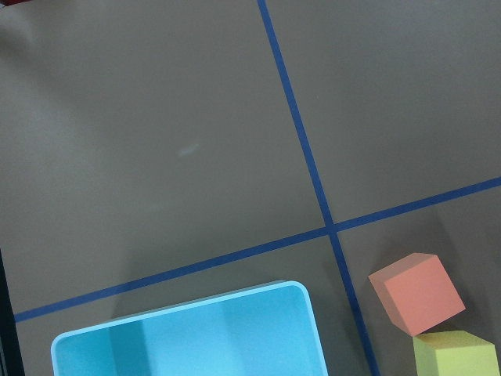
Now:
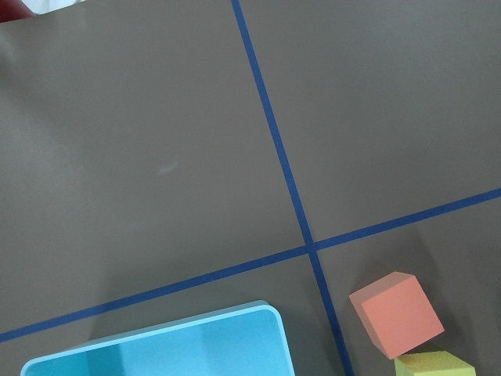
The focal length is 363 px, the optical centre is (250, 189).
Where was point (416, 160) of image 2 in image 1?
[436, 144]
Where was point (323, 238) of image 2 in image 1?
[343, 220]
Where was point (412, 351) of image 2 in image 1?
[432, 329]
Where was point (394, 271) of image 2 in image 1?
[414, 252]
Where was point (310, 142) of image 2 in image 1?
[330, 125]
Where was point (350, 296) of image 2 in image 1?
[369, 277]
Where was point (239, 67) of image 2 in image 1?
[259, 49]
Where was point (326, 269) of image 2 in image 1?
[346, 250]
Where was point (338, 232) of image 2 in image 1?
[358, 214]
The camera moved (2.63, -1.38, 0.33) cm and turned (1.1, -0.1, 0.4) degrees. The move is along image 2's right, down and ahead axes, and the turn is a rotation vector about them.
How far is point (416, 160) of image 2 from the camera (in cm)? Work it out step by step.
Same point in image 1: (436, 144)
Lens distortion: small
Corrected for the turn = (436, 144) rotated by (-1.1, 0.1, -0.4) degrees = (436, 150)
Shift in x = 436 - 416 = 20 px
Pixels from centre = 436 - 250 = 186 px
Depth = (focal length * move right - pixels from centre * move ahead) / shift = (363 * 2.63 - 186 * 0.33) / 20 = (954.69 - 61.38) / 20 = 893.31 / 20 = 44.7 cm
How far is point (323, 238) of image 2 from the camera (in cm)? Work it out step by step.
Same point in image 1: (343, 220)
Lens distortion: small
Corrected for the turn = (343, 220) rotated by (-1.1, 0.1, -0.4) degrees = (344, 226)
Shift in x = 344 - 323 = 21 px
Pixels from centre = 344 - 250 = 94 px
Depth = (focal length * move right - pixels from centre * move ahead) / shift = (363 * 2.63 - 94 * 0.33) / 21 = (954.69 - 31.02) / 21 = 923.67 / 21 = 44.0 cm
